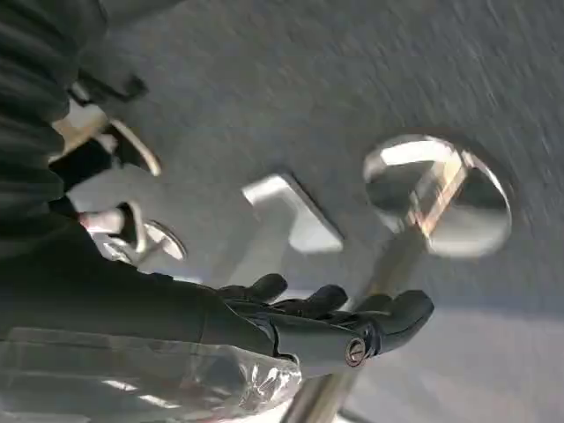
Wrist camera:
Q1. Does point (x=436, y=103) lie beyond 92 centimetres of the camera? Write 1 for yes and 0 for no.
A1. 0

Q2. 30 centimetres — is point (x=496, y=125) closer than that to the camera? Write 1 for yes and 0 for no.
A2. 0

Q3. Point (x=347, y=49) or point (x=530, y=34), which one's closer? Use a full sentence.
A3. When point (x=530, y=34) and point (x=347, y=49) are compared by distance to the camera, the closer is point (x=530, y=34).

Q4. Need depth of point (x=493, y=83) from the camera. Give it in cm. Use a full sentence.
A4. From the viewpoint of this photo, point (x=493, y=83) is 53.2 centimetres away.

